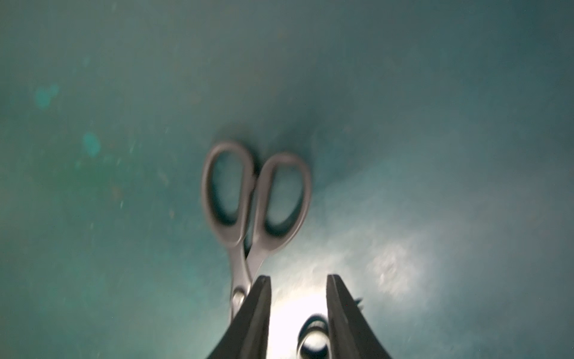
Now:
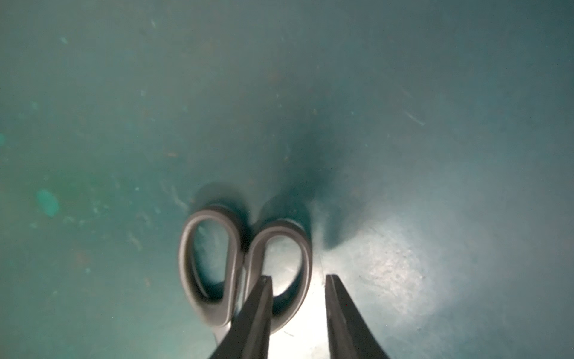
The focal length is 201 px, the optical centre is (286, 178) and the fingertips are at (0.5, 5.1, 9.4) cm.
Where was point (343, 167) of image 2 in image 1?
[337, 109]
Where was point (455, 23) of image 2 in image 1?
out of view
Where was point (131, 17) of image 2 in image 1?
out of view
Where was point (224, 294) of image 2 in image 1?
[238, 217]
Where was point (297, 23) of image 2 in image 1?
out of view
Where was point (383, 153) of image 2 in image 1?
[370, 99]
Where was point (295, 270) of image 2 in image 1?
[298, 197]
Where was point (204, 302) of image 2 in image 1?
[221, 225]
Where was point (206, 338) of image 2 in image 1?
[221, 263]
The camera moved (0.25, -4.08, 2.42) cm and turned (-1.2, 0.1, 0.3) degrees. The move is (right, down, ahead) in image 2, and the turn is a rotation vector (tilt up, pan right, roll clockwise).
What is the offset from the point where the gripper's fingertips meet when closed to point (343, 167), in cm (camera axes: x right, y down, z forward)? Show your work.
Match in image 1: (337, 109)
Lens distortion: small, but non-square pixels can throw off triangulation
Depth ≈ 10.9 cm
Right of the camera = (x − centre x) × depth / focal length = (343 − 286) × 10.9 / 201 = 3.1 cm
Down from the camera = (y − centre y) × depth / focal length = (167 − 178) × 10.9 / 201 = -0.6 cm
From the fingertips = (right, down, depth) − fingertips = (3.1, -0.6, 10.9) − (0.5, 5.1, 9.4) = (2.6, -5.7, 1.5) cm
Would closing now pinch that exact spot? no
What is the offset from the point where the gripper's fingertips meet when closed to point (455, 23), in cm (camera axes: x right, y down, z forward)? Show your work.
Match in image 1: out of view, so can't triangulate
Depth ≈ 9.5 cm
Right of the camera ≈ 8.0 cm
Down from the camera ≈ -6.8 cm
From the fingertips = (right, down, depth) − fingertips = (8.0, -6.8, 9.5) − (0.5, 5.1, 9.4) = (7.5, -11.9, 0.1) cm
Would closing now pinch that exact spot? no
